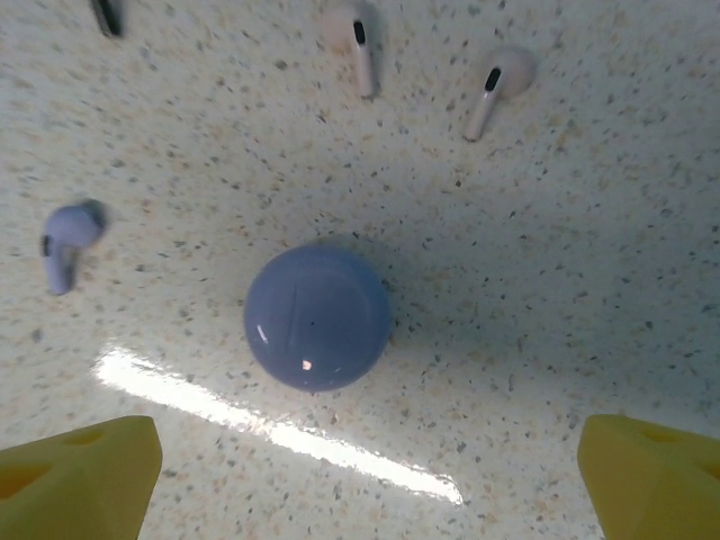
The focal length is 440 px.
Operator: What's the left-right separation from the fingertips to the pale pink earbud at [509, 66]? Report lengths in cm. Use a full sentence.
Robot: The left/right gap between the gripper fingers and the pale pink earbud at [509, 66] measures 4.9 centimetres right.
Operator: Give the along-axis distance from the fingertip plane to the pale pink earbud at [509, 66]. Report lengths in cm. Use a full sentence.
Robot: To be level with the pale pink earbud at [509, 66], the gripper must still advance 9.9 centimetres.
